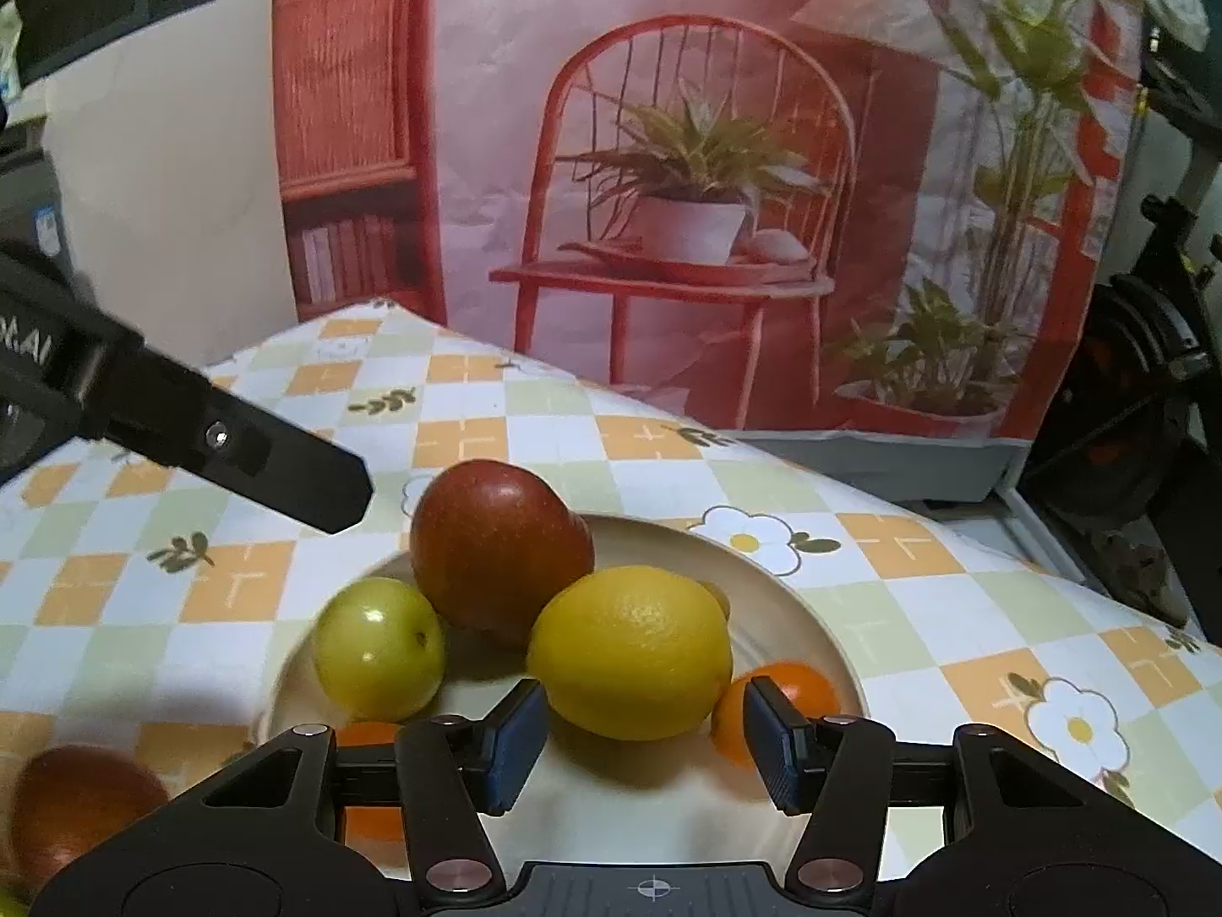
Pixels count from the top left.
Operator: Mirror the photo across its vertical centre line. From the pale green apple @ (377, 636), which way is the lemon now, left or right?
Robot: left
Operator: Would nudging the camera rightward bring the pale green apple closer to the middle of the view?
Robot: no
